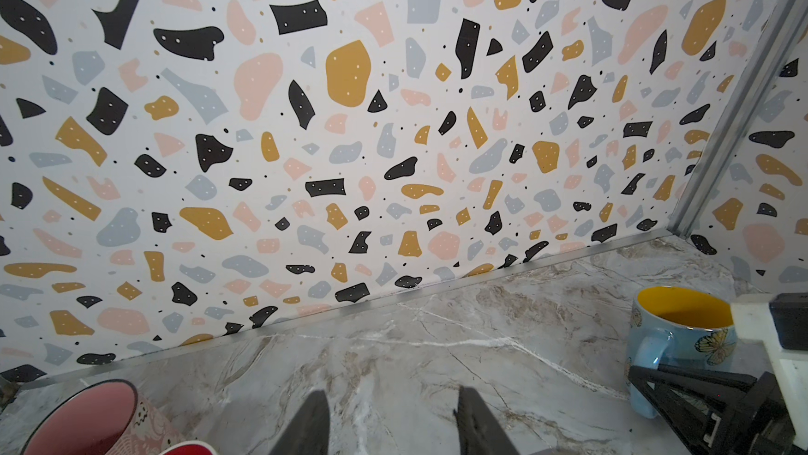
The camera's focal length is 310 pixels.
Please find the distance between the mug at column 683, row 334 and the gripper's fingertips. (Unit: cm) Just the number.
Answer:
34.9
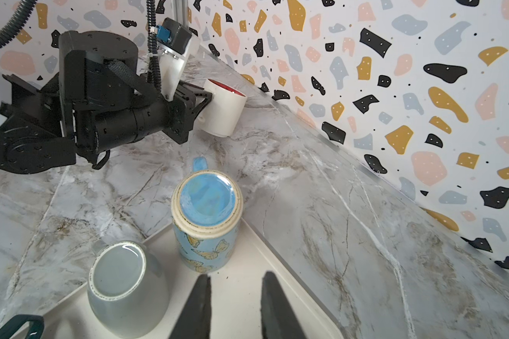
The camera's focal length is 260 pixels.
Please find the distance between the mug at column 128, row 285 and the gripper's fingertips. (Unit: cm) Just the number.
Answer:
20.1
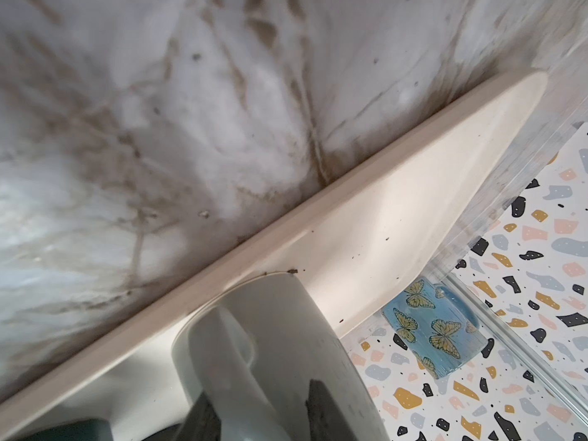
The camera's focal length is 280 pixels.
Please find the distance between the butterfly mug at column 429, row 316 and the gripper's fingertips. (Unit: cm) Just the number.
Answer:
36.3
